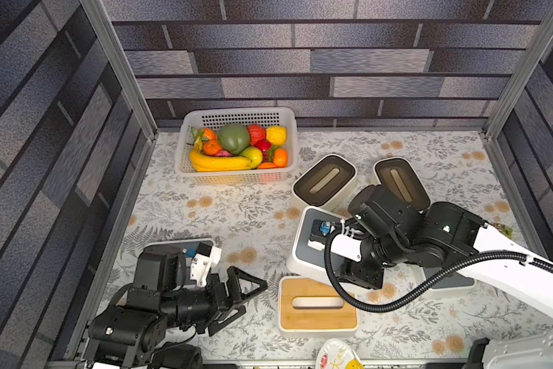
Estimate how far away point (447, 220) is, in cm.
46.9
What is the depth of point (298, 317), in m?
0.788
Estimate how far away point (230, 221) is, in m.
1.019
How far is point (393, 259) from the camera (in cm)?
54.3
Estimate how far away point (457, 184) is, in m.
1.096
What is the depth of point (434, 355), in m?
0.793
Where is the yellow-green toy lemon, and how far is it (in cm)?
(253, 153), 106.1 cm
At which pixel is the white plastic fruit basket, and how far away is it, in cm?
(217, 145), 110.0 cm
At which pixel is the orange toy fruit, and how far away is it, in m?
(280, 156), 1.085 m
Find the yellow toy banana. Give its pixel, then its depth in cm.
(201, 163), 102.0 cm
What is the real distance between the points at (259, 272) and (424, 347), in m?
0.425
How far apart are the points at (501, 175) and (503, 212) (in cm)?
17.6
